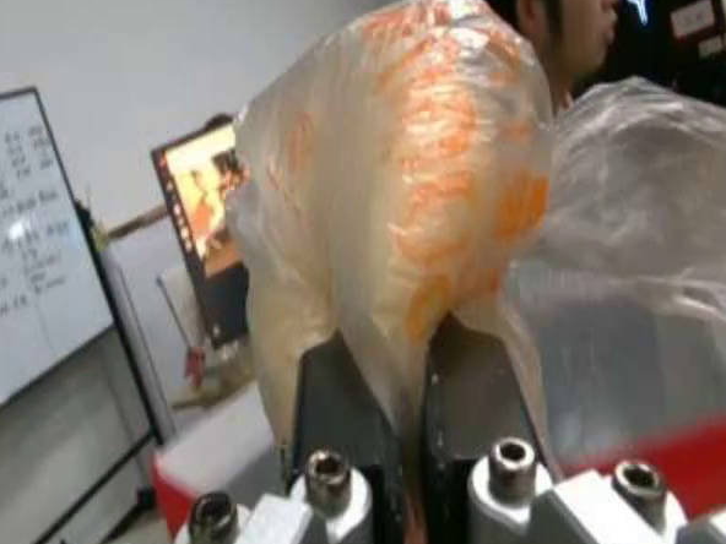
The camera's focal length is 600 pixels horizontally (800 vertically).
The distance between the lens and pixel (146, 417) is 3.111 meters.
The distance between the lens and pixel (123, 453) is 2.964 meters.
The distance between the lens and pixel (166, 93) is 3.426 meters.
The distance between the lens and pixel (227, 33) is 4.002 meters.
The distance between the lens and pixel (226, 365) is 1.414 meters.
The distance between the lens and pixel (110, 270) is 2.815 meters.
